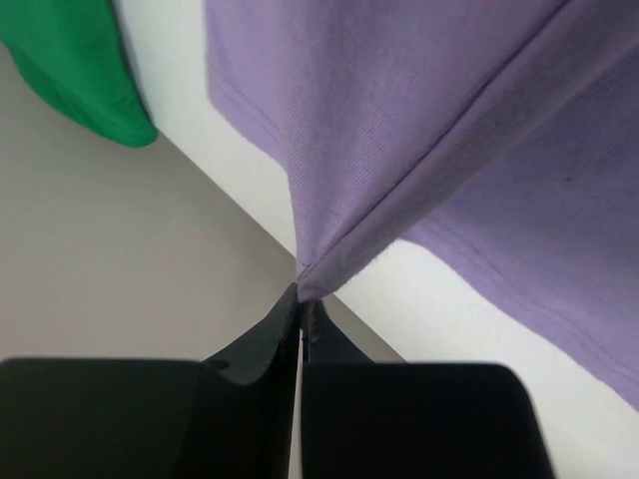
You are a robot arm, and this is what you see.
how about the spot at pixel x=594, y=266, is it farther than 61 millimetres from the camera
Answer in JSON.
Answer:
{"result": true}
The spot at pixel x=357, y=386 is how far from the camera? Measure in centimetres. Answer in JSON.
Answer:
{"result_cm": 3.2}
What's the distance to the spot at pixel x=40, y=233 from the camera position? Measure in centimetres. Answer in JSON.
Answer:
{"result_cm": 32.2}
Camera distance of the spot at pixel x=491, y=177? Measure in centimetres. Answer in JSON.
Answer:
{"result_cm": 11.6}
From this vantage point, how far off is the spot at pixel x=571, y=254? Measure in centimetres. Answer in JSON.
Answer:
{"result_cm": 12.0}
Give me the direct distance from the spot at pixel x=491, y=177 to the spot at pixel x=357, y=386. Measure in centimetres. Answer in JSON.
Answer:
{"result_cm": 10.1}
